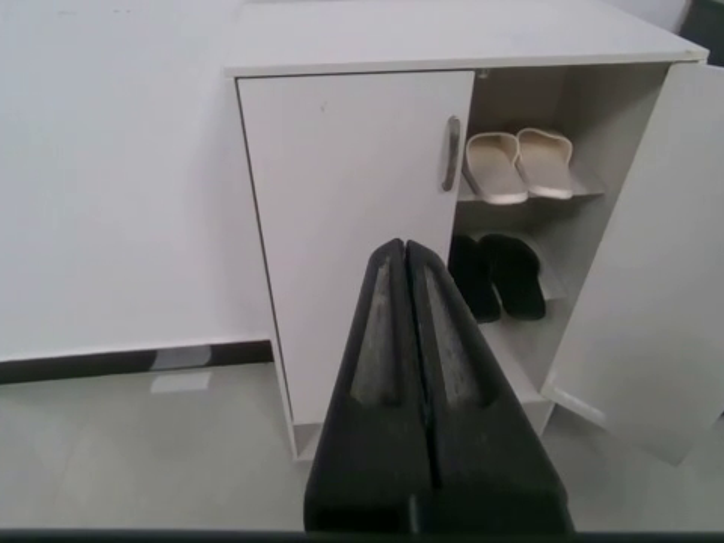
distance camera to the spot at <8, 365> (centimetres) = 92.6
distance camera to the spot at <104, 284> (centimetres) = 83.7
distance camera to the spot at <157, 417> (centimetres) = 89.8
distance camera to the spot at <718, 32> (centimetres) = 61.4
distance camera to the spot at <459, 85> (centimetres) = 44.8
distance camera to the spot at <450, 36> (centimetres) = 49.3
